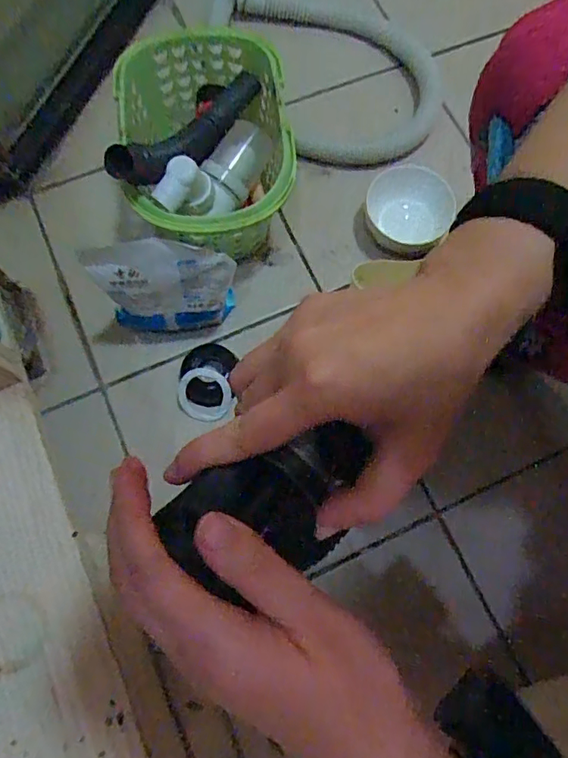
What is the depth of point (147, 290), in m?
0.54
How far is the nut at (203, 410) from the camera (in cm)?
59.8
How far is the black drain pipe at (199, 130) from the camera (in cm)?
57.3
